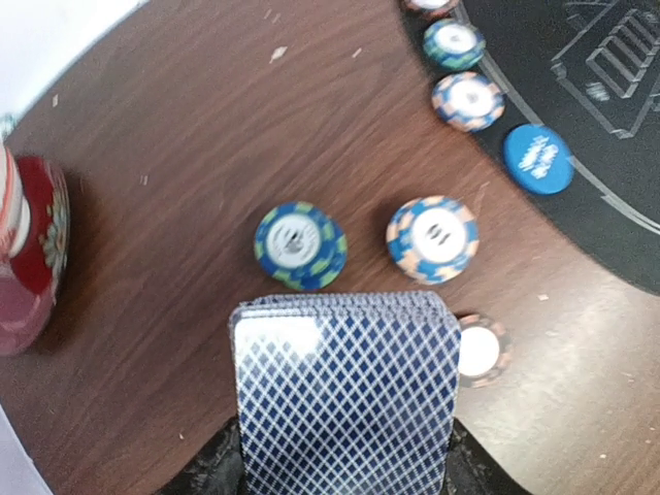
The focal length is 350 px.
depth reading for point (438,414) (m): 0.079
camera range to point (581,195) (m): 0.189
point (419,125) depth value (m): 0.202
d(point (571,360), point (378,36)) (m): 0.254
farther from viewpoint point (549,187) vs point (255,39): point (255,39)
point (571,360) camera depth (m): 0.175
